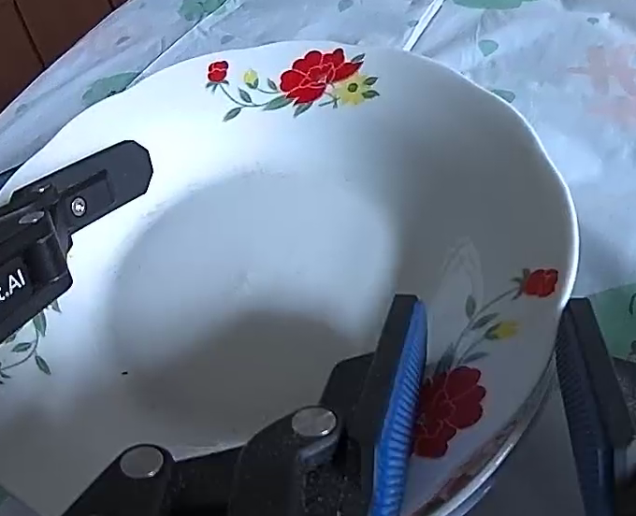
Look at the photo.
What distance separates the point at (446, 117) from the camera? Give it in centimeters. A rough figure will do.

17 centimeters

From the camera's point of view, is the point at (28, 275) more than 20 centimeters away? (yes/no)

No

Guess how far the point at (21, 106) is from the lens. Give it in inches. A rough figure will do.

16 inches

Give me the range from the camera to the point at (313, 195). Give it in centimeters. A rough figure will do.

19 centimeters

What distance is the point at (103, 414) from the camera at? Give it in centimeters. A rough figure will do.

15 centimeters

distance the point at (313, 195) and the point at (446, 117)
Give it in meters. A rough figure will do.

0.05 meters

